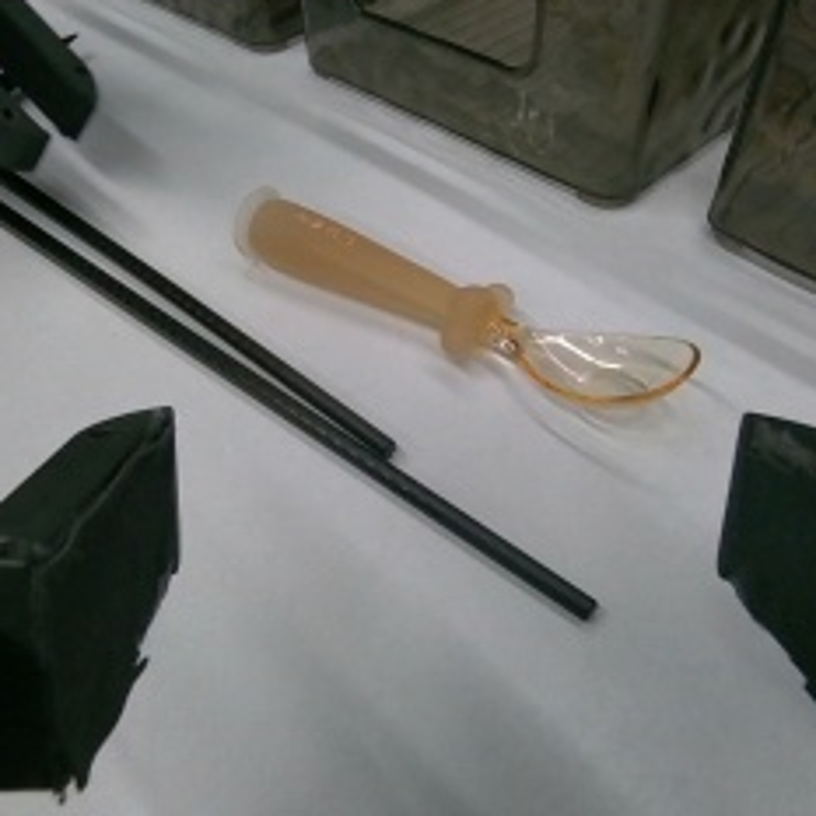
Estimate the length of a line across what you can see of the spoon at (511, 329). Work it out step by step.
True size ≈ 12.5 cm
Opposite edges: (237, 229), (671, 387)
Size in the image = √((671 - 237)² + (387 - 229)²) = 462 px
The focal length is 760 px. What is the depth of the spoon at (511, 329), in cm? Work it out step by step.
Depth = focal length × true size / size in the image = 760 × 12.5 / 462 = 20.6 cm
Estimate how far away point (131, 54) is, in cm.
32.7
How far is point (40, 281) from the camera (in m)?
0.227
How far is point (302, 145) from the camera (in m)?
0.267
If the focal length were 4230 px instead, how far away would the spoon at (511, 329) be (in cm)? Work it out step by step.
Depth = focal length × true size / size in the image = 4230 × 12.5 / 462 = 114.4 cm
